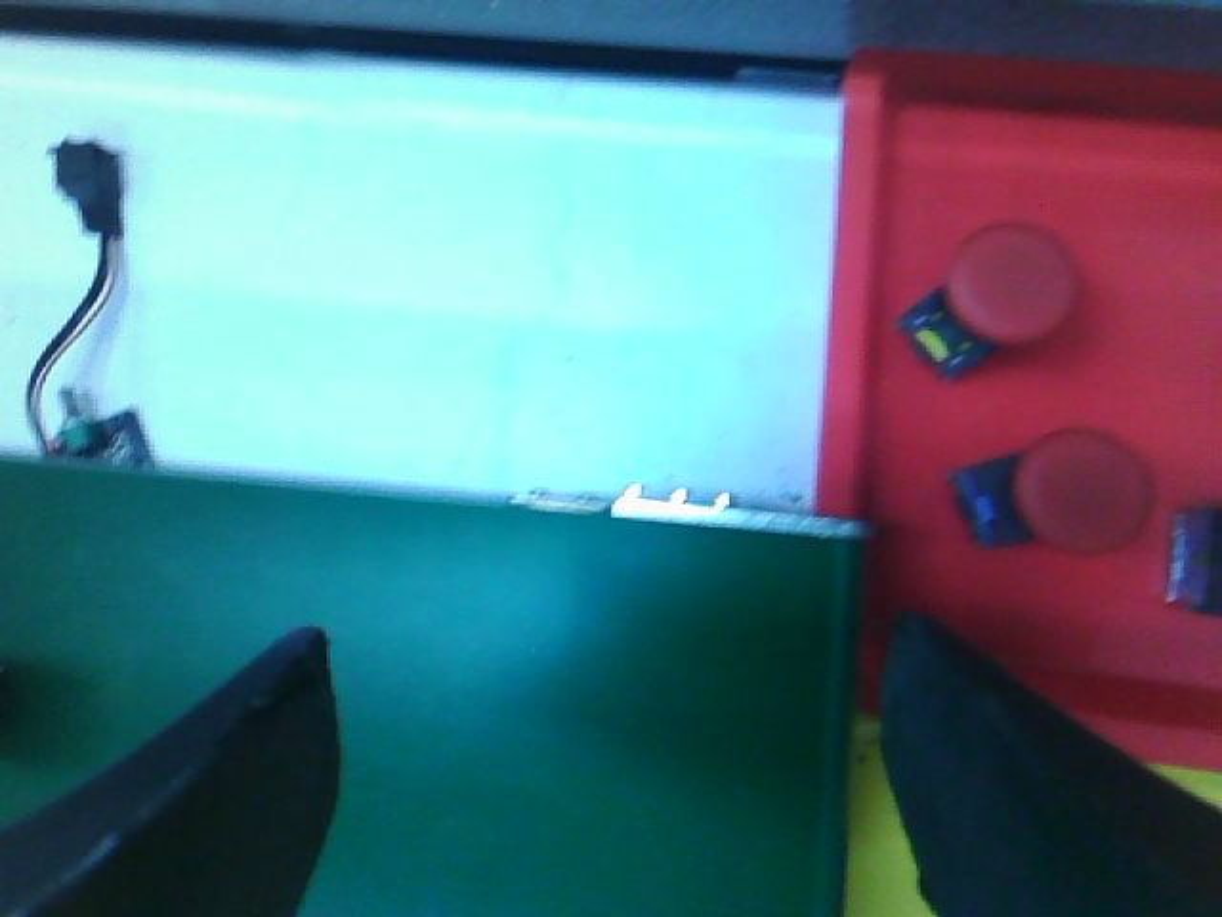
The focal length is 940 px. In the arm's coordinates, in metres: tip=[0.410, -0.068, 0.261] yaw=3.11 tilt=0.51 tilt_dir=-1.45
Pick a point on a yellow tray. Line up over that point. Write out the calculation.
Yellow tray: pixel (875, 830)
Spot straight below the gripper: (672, 621)
Error right in the image ≈ 0.068 m
Error up in the image ≈ -0.078 m
Image right, in the arm's axes = (cos(yaw), sin(yaw)) = (cos(3.11), sin(3.11)) = (-1.000, 0.032)
Image up, in the arm's axes = (-sin(yaw), cos(yaw)) = (-0.032, -1.000)
Move = error right × image right + error up × image up = 0.068 × (-1.000, 0.032) + (-0.078) × (-0.032, -1.000) = (-0.066, 0.080) m
Target = tip + move = (0.410, -0.068) + (-0.066, 0.080) = (0.344, 0.012) m
Distance to move = √((-0.066)² + 0.080²) = 0.104 m
Lined up before moving (within 0.02 m)? 0.104 ≥ 0.02, so no
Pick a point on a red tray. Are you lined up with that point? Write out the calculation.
Red tray: pixel (1087, 211)
Spot straight below the gripper: (672, 621)
Error right in the image ≈ 0.156 m
Error up in the image ≈ 0.146 m
Image right, in the arm's axes = (cos(yaw), sin(yaw)) = (cos(3.11), sin(3.11)) = (-1.000, 0.032)
Image up, in the arm's axes = (-sin(yaw), cos(yaw)) = (-0.032, -1.000)
Move = error right × image right + error up × image up = 0.156 × (-1.000, 0.032) + 0.146 × (-0.032, -1.000) = (-0.161, -0.141) m
Target = tip + move = (0.410, -0.068) + (-0.161, -0.141) = (0.249, -0.209) m
Distance to move = √((-0.161)² + (-0.141)²) = 0.214 m
Lined up (within 0.02 m)? 0.214 ≥ 0.02, so no
